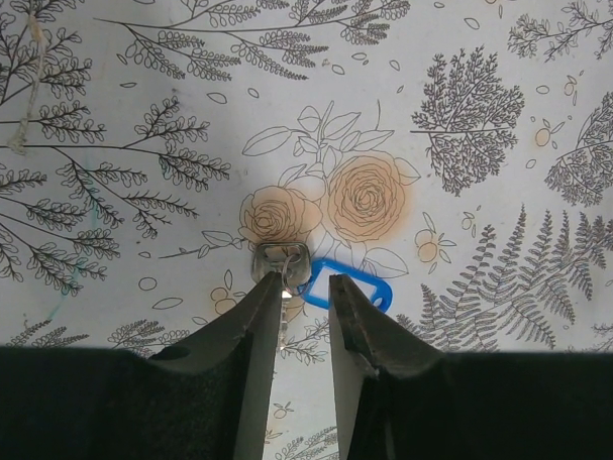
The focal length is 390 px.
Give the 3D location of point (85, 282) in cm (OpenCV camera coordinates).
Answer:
(-8.1, 1.9, 14.4)

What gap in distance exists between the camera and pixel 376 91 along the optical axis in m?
0.16

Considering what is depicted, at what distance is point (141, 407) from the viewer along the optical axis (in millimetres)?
37

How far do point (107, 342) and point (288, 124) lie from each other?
11.0 centimetres

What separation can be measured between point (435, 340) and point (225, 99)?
0.513ft

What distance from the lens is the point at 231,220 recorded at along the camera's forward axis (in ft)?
0.51

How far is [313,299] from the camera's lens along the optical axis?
173 millimetres

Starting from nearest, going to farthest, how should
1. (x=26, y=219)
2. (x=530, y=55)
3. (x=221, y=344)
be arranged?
(x=221, y=344) < (x=26, y=219) < (x=530, y=55)

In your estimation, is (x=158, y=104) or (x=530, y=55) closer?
(x=158, y=104)

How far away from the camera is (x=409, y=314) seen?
194 mm

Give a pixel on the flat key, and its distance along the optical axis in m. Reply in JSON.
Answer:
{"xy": [273, 260], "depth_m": 0.163}

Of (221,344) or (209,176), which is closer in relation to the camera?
(221,344)

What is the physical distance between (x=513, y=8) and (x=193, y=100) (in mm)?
142

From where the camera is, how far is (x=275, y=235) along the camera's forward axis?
162 mm

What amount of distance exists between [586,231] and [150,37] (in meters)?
0.24

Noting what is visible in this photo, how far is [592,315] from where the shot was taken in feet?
0.79

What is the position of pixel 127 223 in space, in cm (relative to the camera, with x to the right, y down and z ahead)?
(-6.5, -0.2, 14.3)

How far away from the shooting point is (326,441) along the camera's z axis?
0.656 ft
